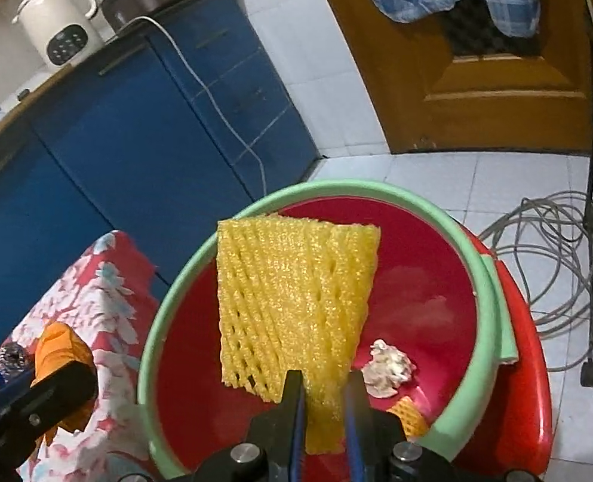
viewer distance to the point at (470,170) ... 102.2 cm
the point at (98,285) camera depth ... 34.0 cm
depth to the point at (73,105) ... 67.7 cm
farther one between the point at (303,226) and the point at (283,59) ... the point at (283,59)
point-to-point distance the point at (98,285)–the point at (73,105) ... 57.4 cm
